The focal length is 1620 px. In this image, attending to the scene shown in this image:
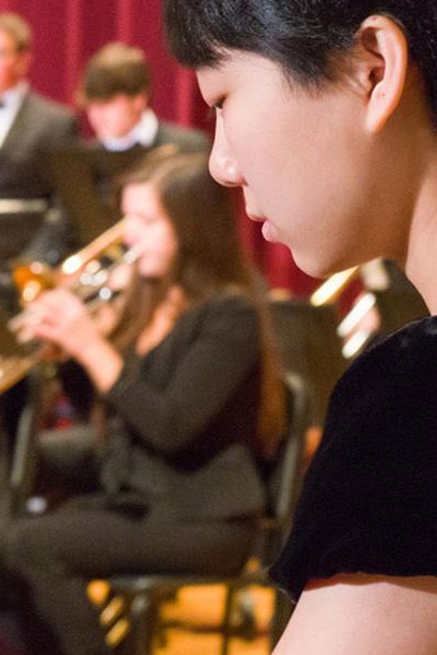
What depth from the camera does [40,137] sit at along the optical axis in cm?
682

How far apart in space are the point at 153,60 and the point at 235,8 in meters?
6.76

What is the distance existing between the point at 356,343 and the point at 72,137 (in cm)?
275

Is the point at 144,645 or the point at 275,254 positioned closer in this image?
the point at 144,645

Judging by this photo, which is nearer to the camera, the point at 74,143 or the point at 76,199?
the point at 76,199

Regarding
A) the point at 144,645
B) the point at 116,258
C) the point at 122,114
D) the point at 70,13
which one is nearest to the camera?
the point at 144,645

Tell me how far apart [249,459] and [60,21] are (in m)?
4.57

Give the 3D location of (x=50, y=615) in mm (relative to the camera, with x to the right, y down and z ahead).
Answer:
(-382, 654, 3692)

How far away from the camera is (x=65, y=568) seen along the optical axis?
145 inches

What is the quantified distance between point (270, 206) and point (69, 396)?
371 cm

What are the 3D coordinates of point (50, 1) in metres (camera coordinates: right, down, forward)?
(-0.82, -1.59, 7.90)

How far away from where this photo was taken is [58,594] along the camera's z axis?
3.70 meters

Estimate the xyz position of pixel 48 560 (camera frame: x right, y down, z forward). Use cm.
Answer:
(-39, 53, 369)

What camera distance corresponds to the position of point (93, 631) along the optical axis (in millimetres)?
3672

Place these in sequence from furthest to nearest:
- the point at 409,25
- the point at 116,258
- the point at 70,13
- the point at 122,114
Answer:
the point at 70,13
the point at 122,114
the point at 116,258
the point at 409,25

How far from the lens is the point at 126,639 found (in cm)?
387

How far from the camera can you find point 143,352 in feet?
13.2

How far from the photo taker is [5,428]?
13.2 feet

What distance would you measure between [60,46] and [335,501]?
724 centimetres

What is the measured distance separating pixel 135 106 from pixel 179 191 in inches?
105

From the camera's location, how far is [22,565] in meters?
3.70

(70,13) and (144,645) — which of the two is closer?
(144,645)

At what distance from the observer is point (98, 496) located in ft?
12.7
